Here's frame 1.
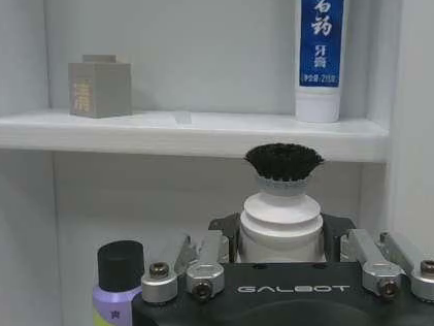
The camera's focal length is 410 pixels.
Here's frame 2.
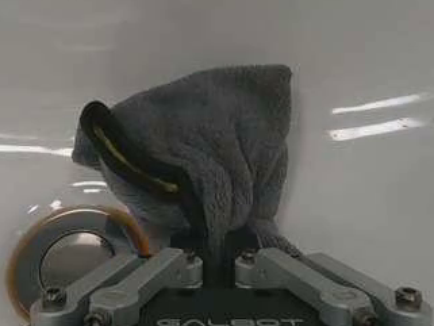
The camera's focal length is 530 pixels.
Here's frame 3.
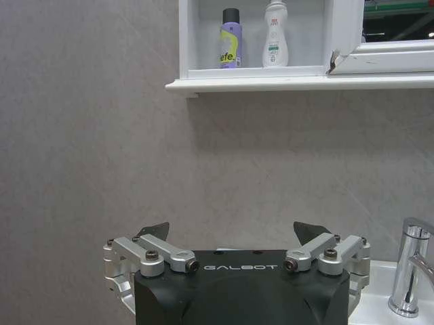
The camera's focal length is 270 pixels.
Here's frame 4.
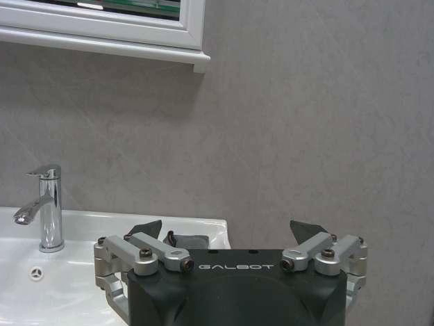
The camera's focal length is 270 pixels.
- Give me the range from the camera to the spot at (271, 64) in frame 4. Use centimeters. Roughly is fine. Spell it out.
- sixty-six centimetres
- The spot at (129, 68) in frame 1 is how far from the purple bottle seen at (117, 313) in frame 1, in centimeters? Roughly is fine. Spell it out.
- eighteen centimetres
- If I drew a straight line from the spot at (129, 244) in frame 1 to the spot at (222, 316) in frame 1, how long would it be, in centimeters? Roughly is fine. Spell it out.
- twenty-two centimetres
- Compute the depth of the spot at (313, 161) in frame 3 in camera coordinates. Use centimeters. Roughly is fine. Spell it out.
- fifty-nine centimetres
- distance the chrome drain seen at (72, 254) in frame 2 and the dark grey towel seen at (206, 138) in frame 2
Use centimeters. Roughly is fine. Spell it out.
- nine centimetres
